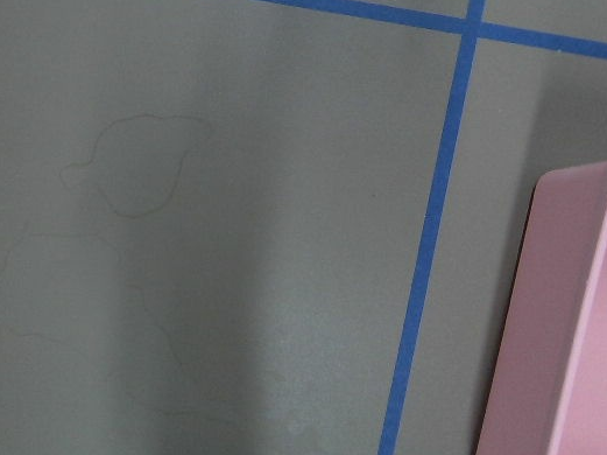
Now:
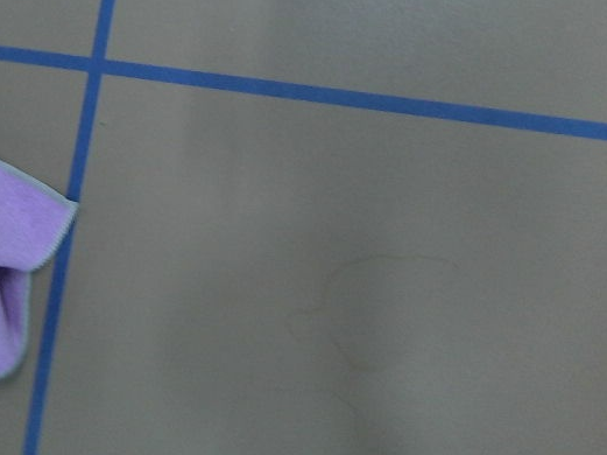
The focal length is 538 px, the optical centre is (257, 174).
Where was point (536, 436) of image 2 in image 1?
[272, 274]
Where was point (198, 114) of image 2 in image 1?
out of view
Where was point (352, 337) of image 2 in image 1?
[119, 189]
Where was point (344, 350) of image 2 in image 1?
[112, 201]
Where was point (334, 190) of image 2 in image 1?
[108, 55]
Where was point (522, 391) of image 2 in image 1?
[263, 235]
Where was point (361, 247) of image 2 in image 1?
[130, 108]
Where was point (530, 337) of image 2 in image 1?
[272, 189]
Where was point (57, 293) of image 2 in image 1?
out of view
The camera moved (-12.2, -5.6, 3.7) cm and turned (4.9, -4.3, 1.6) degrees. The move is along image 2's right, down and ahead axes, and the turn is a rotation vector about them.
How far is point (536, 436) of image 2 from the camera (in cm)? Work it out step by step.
Match in image 1: (272, 274)
Lens distortion: small
Without the rotation = (272, 274) rotated by (-4.9, 4.3, -1.6) degrees = (317, 322)
Shift in x = 317 - 536 = -219 px
Pixels from centre = 317 - 257 = 60 px
Depth = (focal length × move right - pixels from centre × move ahead) / shift = (538 × (-12.2) - 60 × 3.7) / (-219) = (-6563.6 - 222) / (-219) = -6785.6 / (-219) = 31.0 cm
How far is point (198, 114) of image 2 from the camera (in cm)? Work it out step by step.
Match in image 1: out of view, so can't triangulate
Estimated depth ≈ 35.2 cm
